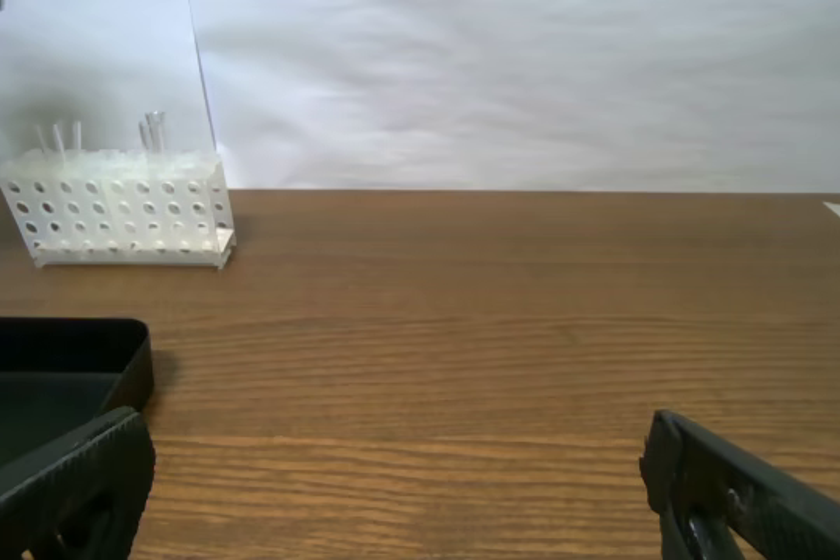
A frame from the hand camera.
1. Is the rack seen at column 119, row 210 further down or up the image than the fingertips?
up
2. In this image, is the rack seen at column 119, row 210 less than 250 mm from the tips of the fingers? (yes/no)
no
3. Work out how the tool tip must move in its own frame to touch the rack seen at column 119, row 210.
251 mm to the left, 81 mm down and 348 mm forward
